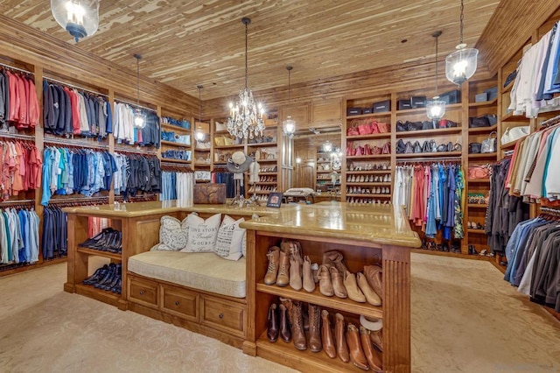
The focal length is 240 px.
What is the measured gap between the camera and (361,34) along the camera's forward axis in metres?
3.24

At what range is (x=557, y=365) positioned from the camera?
150cm

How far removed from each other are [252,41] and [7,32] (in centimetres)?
300

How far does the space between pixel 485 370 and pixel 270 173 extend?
14.7 feet

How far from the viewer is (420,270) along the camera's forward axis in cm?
319

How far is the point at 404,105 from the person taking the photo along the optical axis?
430cm

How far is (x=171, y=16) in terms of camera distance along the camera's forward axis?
290 cm

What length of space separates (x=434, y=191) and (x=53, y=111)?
5807 mm

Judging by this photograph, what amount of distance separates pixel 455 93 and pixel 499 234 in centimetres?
239

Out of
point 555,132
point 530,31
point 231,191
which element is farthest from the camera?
point 231,191

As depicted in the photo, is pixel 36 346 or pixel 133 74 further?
pixel 133 74

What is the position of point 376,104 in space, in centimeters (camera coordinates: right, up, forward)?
(182, 154, 449)

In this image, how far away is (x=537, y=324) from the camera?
76.9 inches

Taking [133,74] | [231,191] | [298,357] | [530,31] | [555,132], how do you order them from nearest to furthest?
[298,357] < [555,132] < [530,31] < [133,74] < [231,191]

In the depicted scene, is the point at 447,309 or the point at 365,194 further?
the point at 365,194

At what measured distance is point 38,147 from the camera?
3293 mm

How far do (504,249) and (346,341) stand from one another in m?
2.96

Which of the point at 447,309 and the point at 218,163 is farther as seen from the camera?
the point at 218,163

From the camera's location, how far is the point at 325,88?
4.83 m

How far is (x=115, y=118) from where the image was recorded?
13.9 feet

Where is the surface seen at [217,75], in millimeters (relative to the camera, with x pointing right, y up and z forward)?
(-1198, 2120, 4570)

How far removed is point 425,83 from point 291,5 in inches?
110

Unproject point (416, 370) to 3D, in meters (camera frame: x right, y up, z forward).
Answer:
(0.83, -1.12, 1.45)
